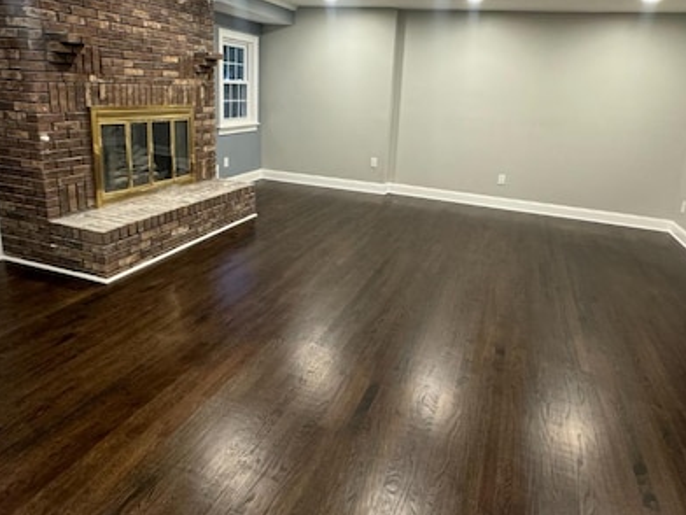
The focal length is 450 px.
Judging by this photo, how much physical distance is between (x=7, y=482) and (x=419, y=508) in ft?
4.93

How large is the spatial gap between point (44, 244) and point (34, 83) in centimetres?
118

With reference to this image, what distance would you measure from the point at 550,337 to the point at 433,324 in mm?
752

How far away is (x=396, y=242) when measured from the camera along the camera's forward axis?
4451 millimetres

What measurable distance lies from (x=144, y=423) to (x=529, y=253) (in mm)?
3555

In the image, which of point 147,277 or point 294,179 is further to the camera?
point 294,179

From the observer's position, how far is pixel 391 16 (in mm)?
5432

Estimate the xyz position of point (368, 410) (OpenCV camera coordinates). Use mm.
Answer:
(132, 702, 2257)

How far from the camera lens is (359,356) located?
266 cm

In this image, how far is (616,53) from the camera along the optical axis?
15.7 feet

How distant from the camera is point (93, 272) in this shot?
343 cm

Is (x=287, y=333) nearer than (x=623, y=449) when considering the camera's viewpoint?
No

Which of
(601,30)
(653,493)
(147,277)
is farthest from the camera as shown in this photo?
(601,30)

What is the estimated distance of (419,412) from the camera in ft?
7.40

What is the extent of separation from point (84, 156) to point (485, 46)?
4.61 metres

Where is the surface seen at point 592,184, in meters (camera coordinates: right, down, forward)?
(3.14, -0.93, 5.37)

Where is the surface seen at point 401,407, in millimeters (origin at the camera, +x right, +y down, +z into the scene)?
(295, 699, 2286)

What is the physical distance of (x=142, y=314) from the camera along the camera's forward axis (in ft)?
9.88

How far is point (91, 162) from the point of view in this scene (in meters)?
3.72

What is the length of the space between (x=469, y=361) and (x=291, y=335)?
106cm

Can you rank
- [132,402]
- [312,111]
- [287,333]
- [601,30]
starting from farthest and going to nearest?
1. [312,111]
2. [601,30]
3. [287,333]
4. [132,402]

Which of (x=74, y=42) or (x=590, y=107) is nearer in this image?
(x=74, y=42)

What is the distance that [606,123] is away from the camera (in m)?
5.08
